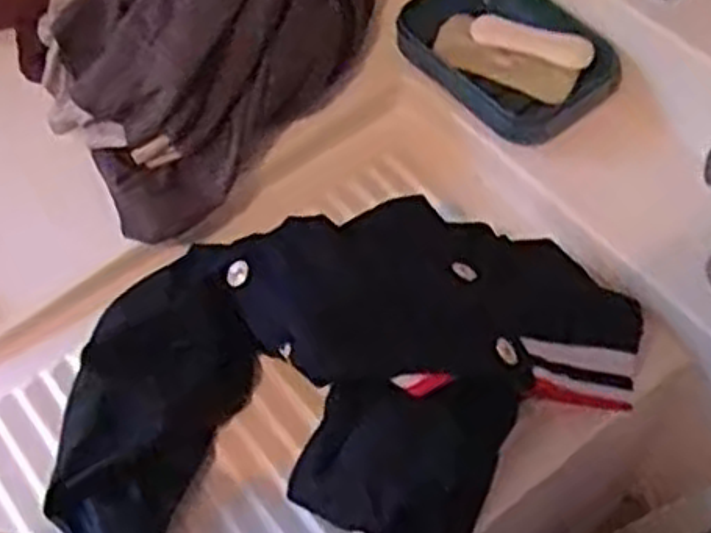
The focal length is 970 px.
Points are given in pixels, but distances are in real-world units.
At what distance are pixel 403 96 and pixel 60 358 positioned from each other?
0.277m

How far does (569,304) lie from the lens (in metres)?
0.566

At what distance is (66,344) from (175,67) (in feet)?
0.573

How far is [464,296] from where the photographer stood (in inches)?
21.16

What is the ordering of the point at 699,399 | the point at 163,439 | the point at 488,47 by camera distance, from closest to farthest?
the point at 163,439, the point at 699,399, the point at 488,47

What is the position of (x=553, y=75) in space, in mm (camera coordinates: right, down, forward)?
(125, -121, 625)

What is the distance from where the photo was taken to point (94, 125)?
0.595 metres

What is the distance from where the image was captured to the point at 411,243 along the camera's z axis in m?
0.545

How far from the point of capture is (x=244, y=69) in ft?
1.903

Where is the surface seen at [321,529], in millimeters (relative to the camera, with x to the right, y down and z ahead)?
(-19, 134, 509)

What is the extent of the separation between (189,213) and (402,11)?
0.196 meters

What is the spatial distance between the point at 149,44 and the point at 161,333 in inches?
6.89

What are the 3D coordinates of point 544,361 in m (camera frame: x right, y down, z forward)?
(0.099, 0.050, 0.530)

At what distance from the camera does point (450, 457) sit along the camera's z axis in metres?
0.500

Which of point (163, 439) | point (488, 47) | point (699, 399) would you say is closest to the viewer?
point (163, 439)

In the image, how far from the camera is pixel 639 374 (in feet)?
1.883

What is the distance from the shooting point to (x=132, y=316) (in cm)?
53.1

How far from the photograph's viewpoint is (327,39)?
61.2 cm

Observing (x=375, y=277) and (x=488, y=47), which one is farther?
(x=488, y=47)

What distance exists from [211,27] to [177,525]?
0.280 m

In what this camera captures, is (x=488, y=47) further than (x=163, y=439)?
Yes

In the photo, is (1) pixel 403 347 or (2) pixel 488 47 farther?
(2) pixel 488 47

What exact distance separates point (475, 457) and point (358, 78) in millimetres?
258
